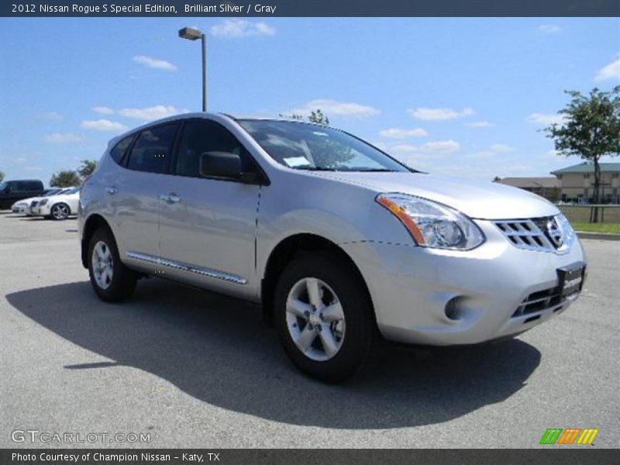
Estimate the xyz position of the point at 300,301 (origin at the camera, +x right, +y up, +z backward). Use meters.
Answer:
(-0.06, -0.44, -3.44)

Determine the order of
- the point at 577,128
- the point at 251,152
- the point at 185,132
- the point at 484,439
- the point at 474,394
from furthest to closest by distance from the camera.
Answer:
the point at 577,128, the point at 185,132, the point at 251,152, the point at 474,394, the point at 484,439

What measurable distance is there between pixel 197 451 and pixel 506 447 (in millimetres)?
1497

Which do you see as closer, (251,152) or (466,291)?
(466,291)

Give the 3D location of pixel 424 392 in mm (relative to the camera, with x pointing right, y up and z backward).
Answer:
(699, -979, -3254)

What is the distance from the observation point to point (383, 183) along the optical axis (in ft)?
10.8

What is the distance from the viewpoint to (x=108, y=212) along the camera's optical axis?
5.29 m

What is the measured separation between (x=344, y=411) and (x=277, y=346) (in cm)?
123

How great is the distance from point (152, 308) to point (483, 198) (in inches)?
137

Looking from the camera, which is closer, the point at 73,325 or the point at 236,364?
the point at 236,364

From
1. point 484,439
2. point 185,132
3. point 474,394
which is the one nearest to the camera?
point 484,439

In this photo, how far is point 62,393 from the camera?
3.20 meters

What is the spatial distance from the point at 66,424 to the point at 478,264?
2.33 m

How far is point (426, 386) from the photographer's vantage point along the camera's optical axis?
3348 millimetres

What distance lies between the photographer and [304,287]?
134 inches

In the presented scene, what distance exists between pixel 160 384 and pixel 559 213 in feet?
9.39

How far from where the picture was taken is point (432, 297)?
286cm

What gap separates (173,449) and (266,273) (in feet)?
4.47

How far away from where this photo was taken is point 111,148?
5660 millimetres

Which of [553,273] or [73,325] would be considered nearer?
[553,273]

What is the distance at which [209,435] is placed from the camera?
2.69 m

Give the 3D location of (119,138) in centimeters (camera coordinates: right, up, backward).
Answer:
(-201, 100, -563)

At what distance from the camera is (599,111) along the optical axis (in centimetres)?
2552
